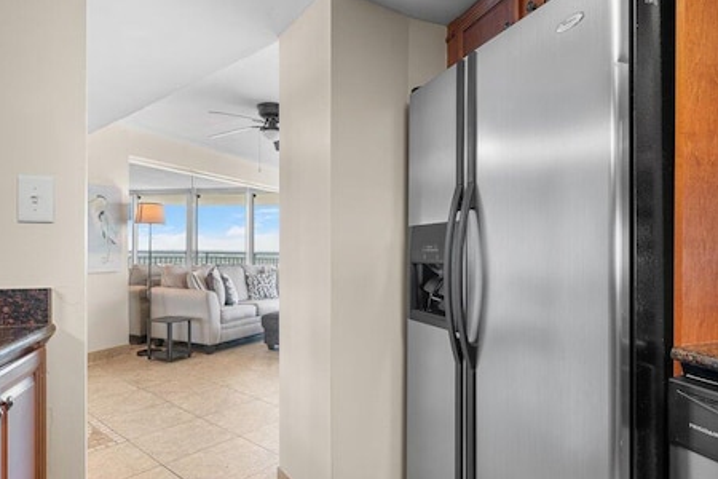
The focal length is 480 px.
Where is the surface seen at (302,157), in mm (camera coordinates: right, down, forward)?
(-267, -385, 2235)

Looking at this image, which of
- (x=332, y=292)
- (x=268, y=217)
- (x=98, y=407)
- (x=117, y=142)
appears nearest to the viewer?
(x=332, y=292)

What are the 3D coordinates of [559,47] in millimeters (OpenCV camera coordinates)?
(543, -523, 1319)

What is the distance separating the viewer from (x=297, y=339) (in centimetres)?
229

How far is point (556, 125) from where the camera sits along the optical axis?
4.35 ft

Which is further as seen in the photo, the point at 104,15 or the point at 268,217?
the point at 268,217

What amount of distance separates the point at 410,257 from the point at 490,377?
68 centimetres

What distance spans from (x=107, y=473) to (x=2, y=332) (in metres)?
1.63

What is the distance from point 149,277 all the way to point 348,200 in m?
4.54

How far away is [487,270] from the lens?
1561 millimetres

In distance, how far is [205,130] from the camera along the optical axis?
5316 millimetres

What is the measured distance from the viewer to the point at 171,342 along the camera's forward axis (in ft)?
16.5

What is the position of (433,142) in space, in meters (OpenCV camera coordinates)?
(0.29, -0.39, 1.92)

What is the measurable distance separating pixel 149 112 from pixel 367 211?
3506 millimetres

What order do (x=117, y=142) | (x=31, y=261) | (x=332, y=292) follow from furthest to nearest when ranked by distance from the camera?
(x=117, y=142), (x=332, y=292), (x=31, y=261)

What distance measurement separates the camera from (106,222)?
5.01 meters

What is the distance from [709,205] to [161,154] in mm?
5571

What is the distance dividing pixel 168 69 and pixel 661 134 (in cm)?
267

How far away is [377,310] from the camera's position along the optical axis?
2116 mm

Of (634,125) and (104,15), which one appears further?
(104,15)

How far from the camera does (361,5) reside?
6.83 feet

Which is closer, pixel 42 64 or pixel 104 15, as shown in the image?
pixel 42 64

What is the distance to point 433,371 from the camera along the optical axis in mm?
1915
